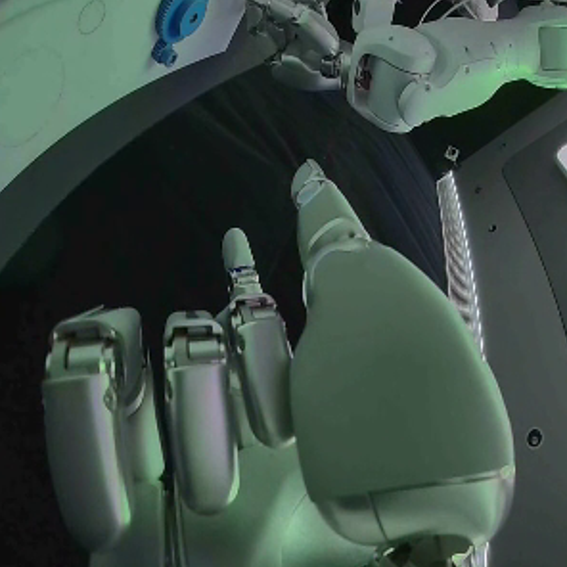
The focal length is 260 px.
How much farther the surface at (x=476, y=142) is than the surface at (x=215, y=41) from the camera: 2.00 m.
Of the surface at (x=506, y=271) and the surface at (x=113, y=96), the shallower in depth is the surface at (x=113, y=96).
Judging by eye, the surface at (x=508, y=385) is 1.06 m from the camera.
In terms of distance to the camera, between the surface at (x=454, y=246) and the surface at (x=510, y=223) the larger belongs to the surface at (x=454, y=246).
The distance from the surface at (x=508, y=385) to the surface at (x=113, y=96) is 1.77 m.
